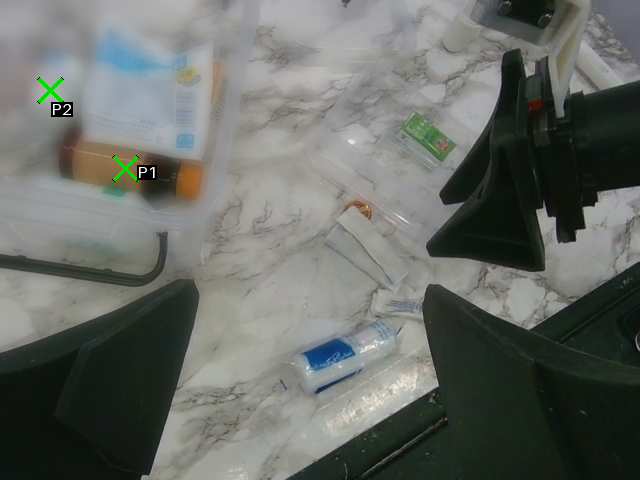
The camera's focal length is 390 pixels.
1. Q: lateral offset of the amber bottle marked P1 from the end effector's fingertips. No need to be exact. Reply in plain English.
For the fingers to line up with the amber bottle marked P1, the hand should shift 14 cm left.
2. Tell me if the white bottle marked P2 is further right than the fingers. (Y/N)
N
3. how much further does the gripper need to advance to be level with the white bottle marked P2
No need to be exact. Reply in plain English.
Projected onto the approach axis, the distance from the fingertips to the white bottle marked P2 comes to 18 cm.
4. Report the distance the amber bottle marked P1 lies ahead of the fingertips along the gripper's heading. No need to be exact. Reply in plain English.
In the pointing direction, the distance still to close between the jaws and the amber bottle marked P1 is 15 cm.
